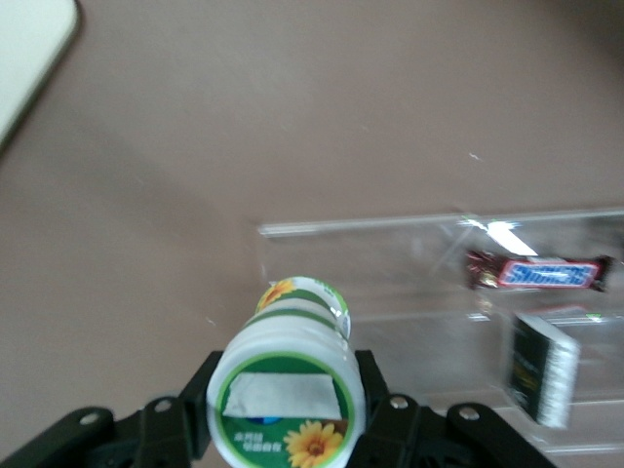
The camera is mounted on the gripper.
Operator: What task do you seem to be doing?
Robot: I seem to be moving a white and green container into or out of a clear bin.
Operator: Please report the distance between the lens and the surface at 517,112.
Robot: 0.405 m.
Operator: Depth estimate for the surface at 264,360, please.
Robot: 0.122 m.
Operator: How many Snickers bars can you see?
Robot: Just one
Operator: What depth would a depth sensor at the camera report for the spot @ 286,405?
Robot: 0.122 m.
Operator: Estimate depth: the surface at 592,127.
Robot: 0.408 m.
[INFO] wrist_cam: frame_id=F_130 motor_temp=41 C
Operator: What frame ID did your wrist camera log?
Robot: F_130
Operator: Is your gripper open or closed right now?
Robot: It is closed around an object.
